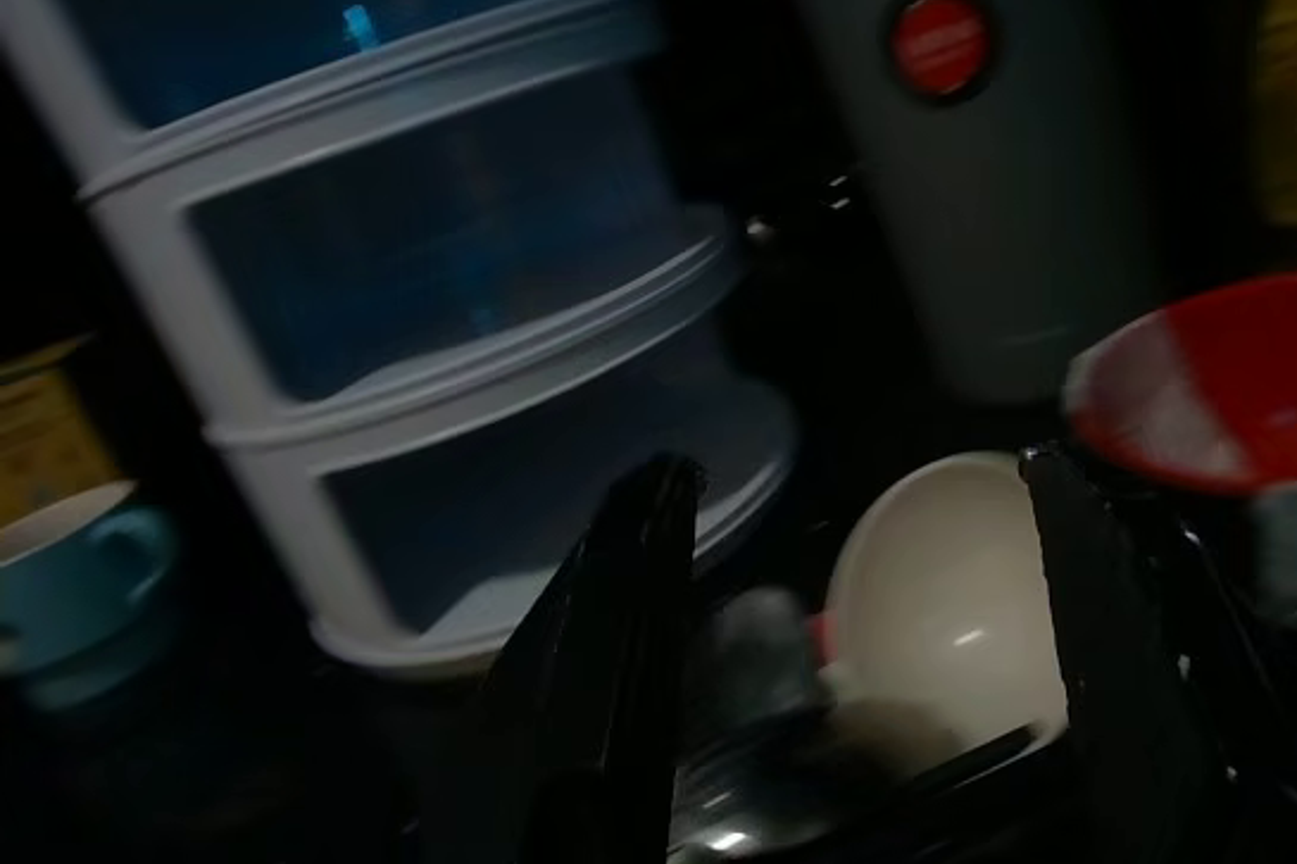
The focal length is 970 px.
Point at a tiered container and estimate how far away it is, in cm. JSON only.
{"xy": [510, 358], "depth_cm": 33.5}
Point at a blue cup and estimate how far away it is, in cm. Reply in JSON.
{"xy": [86, 562], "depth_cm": 43.9}
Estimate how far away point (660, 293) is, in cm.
36.0
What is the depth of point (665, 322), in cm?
36.1
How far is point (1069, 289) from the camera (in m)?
0.408
